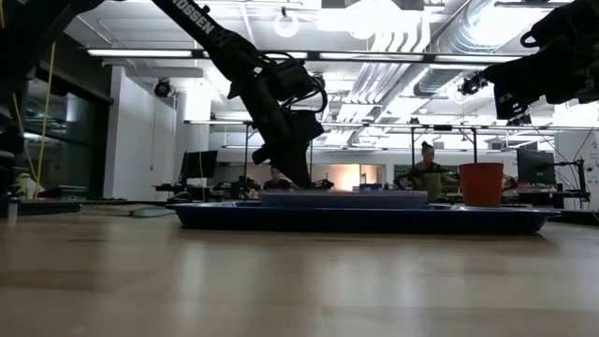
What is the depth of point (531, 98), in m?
0.371
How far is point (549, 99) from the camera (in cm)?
38.4
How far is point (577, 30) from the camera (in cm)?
34.9
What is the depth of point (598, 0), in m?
0.336
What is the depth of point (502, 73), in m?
0.355
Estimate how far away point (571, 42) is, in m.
0.360
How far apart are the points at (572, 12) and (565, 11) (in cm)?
0.8
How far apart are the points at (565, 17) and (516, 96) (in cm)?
10.0
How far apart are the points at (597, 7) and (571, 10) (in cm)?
2.3
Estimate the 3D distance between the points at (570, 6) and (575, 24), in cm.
2.4
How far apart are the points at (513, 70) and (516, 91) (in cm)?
2.8
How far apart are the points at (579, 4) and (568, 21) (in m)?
0.019
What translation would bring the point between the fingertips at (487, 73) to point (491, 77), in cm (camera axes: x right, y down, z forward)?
0.2, 0.6, -0.5
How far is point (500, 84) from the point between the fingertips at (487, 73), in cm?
2.2
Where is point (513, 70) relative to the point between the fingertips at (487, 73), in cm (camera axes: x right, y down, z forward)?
2.4, 0.0, -1.0
